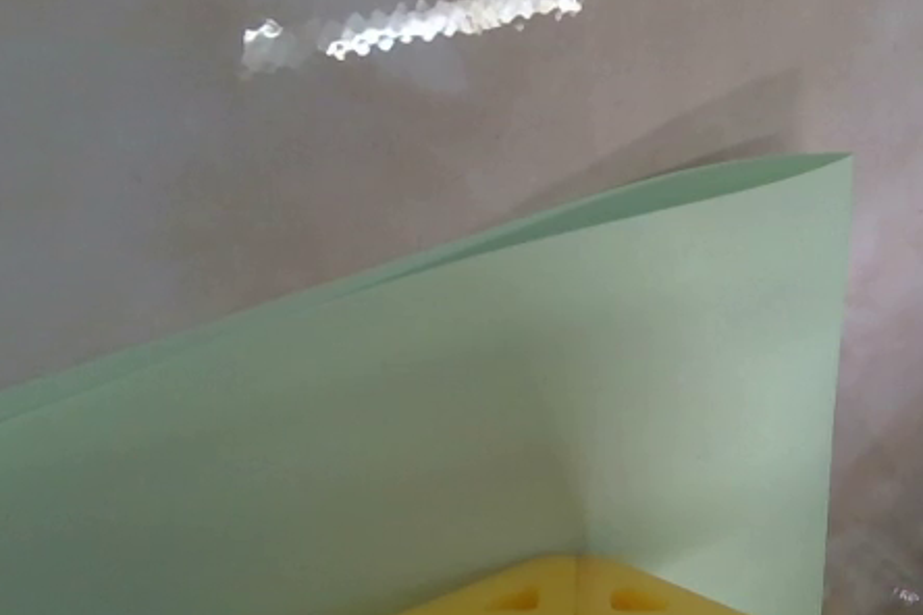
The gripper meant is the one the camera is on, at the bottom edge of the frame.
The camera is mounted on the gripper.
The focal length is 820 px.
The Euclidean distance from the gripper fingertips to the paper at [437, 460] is 2.8 centimetres.
